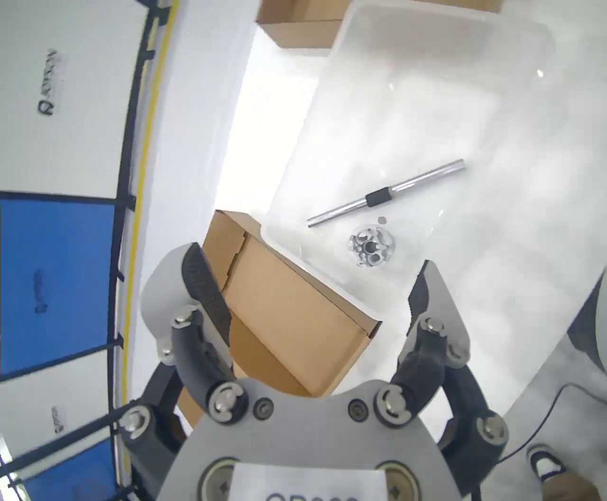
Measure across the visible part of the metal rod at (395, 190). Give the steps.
Physical size ≈ 21.2 cm
Edges: (307, 224), (465, 164)
Size in pixels = √((465 − 307)² + (224 − 164)²) = 169 px
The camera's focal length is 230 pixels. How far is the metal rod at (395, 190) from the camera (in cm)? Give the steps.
Distance = focal length × physical size ÷ size in pixels = 230 × 21.2 ÷ 169 = 28.9 cm
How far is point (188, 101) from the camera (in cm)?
113.3
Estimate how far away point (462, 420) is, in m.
0.07
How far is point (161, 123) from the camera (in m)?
1.25
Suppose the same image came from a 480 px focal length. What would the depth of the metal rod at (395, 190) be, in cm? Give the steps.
Distance = focal length × physical size ÷ size in pixels = 480 × 21.2 ÷ 169 = 60.2 cm
